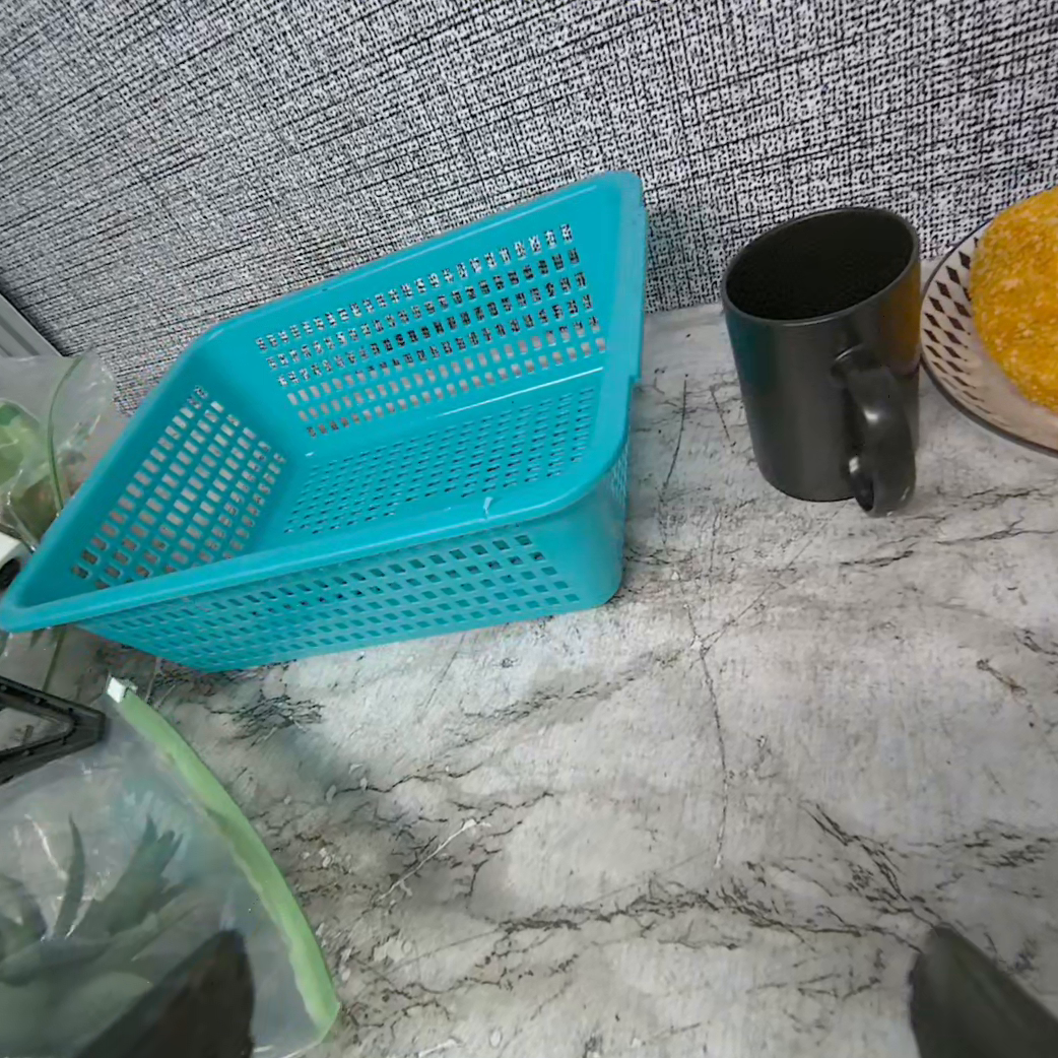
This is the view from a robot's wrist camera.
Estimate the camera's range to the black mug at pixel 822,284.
32.9 centimeters
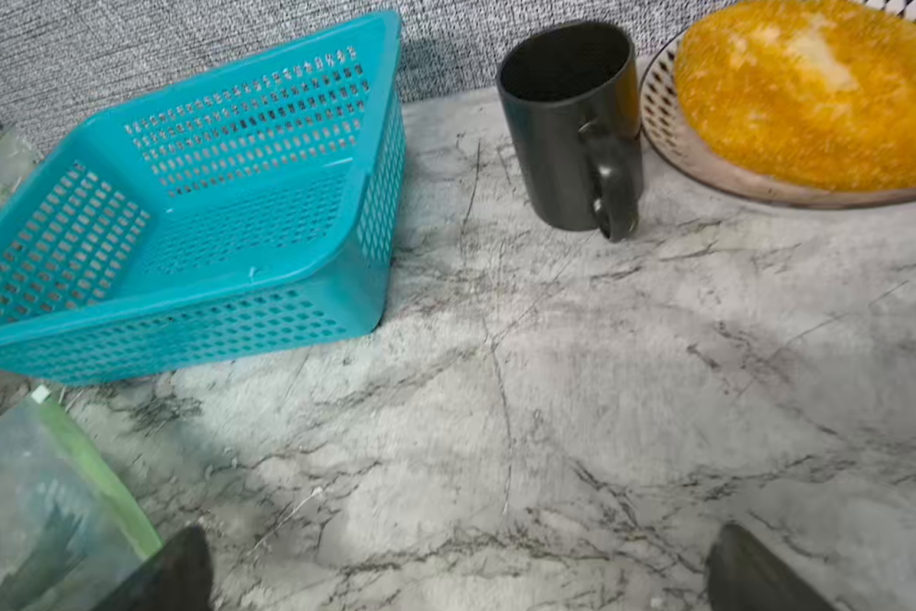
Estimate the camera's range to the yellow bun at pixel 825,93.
26.8 centimeters
